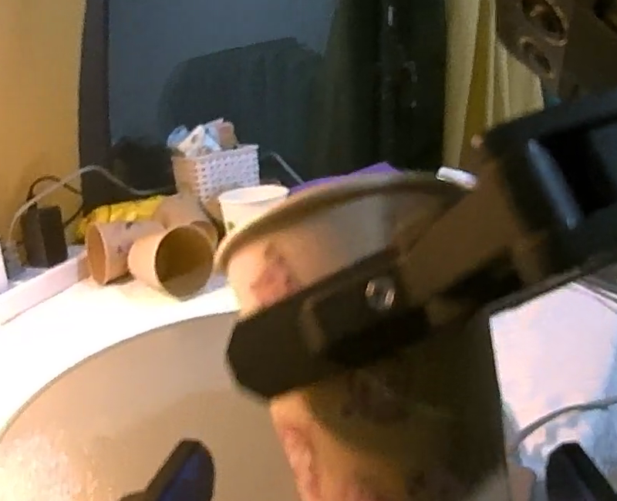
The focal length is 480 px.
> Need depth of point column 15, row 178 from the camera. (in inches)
~19.5in
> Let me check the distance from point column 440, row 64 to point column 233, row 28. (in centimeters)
~58.3cm
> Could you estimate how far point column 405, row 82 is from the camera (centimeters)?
~118.3cm
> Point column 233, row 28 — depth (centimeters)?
~86.2cm
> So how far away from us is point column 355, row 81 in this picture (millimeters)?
~1250mm
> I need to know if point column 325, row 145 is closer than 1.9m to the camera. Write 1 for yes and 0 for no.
1
